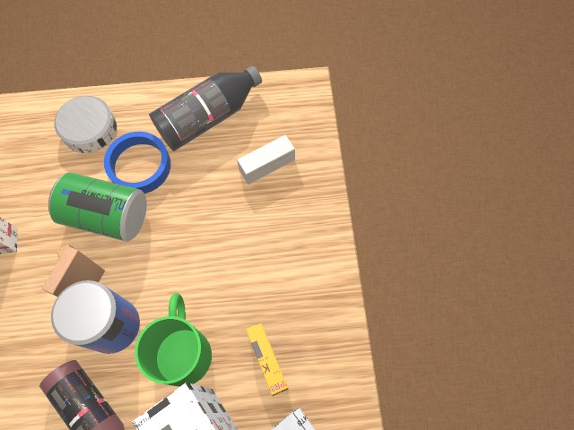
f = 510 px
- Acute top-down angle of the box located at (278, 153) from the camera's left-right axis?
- About 30 degrees
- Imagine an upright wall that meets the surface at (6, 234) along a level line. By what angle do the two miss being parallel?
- About 0 degrees
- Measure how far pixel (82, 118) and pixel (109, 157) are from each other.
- About 7.4 cm
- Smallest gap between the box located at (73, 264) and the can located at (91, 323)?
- About 1.1 cm
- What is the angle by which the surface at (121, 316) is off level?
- About 90 degrees
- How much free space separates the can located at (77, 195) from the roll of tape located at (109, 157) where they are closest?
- About 0.6 cm
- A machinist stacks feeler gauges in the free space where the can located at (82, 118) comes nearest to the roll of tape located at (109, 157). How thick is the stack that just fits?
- About 1.6 cm
